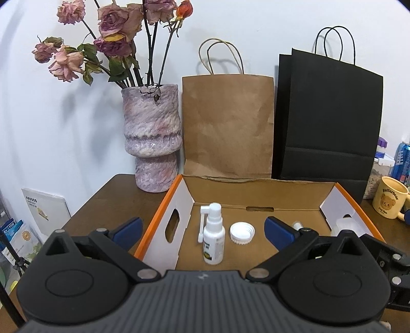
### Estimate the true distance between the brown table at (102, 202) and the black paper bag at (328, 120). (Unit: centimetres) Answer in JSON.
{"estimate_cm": 52.6}

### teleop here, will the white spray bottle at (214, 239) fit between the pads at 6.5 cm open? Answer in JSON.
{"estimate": true}

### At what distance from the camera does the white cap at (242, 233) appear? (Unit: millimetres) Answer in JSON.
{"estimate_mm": 299}

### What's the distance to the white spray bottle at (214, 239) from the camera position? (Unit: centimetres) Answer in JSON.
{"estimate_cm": 23.3}

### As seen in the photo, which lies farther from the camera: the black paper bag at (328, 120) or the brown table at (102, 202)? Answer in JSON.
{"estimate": "brown table"}

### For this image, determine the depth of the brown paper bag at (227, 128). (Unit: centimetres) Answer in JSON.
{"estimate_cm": 40.5}

